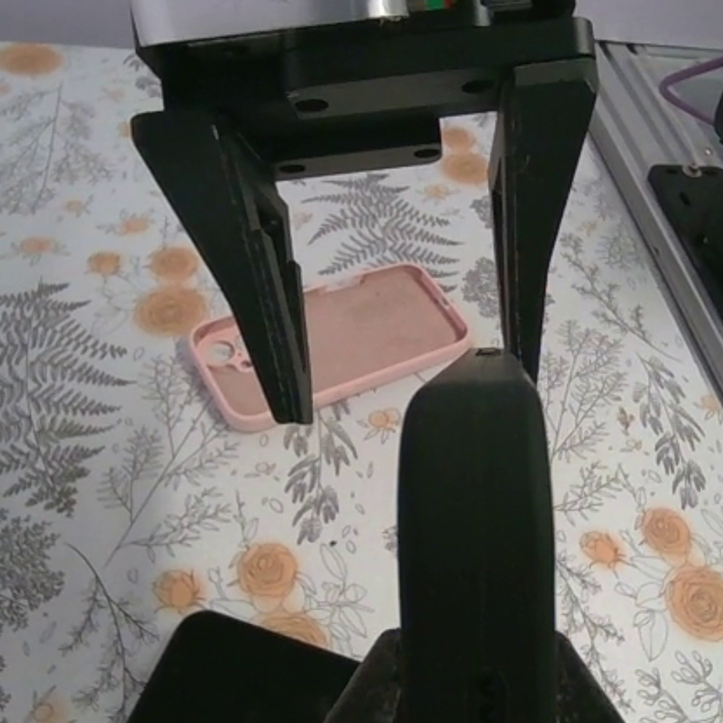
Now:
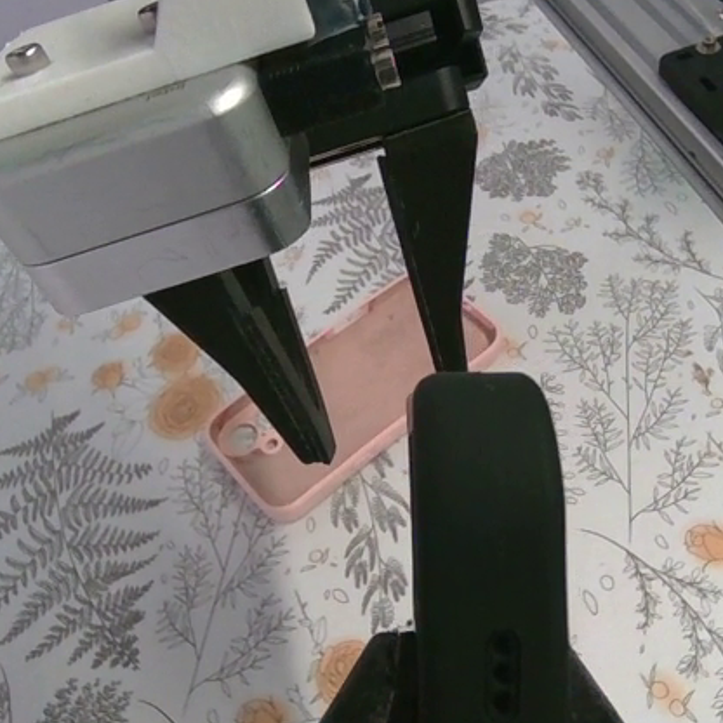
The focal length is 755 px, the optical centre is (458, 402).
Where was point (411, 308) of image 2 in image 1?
[397, 292]
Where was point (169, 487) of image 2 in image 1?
[140, 373]
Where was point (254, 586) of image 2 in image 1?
[199, 477]
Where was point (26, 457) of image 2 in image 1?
[5, 308]
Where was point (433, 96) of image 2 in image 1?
moved
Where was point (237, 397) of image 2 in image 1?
[223, 316]
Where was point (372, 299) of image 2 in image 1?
[366, 274]
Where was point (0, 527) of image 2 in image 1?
out of view
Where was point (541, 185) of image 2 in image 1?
hidden
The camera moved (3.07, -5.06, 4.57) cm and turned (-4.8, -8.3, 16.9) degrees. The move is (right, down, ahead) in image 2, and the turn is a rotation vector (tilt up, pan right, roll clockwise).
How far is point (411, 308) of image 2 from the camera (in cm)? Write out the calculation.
Match in image 1: (397, 292)
Lens distortion: small
Without the rotation = (397, 292) rotated by (4.8, 8.3, -16.9) degrees = (466, 235)
Disparity in y = 235 − 308 = -73 px
Pixels from centre = 235 − 402 = -167 px
Depth = (focal length × move down − pixels from centre × move ahead) ÷ disparity = (755 × (-5.06) − (-167) × 4.57) ÷ (-73) = (-3820.3 − (-763.19)) ÷ (-73) = -3057.11 ÷ (-73) = 41.9 cm
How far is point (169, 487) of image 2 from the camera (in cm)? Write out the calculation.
Match in image 1: (140, 373)
Lens distortion: small
Without the rotation = (140, 373) rotated by (4.8, 8.3, -16.9) degrees = (256, 387)
Disparity in y = 387 − 487 = -100 px
Pixels from centre = 387 − 402 = -15 px
Depth = (focal length × move down − pixels from centre × move ahead) ÷ disparity = (755 × (-5.06) − (-15) × 4.57) ÷ (-100) = (-3820.3 − (-68.55)) ÷ (-100) = -3751.75 ÷ (-100) = 37.5 cm
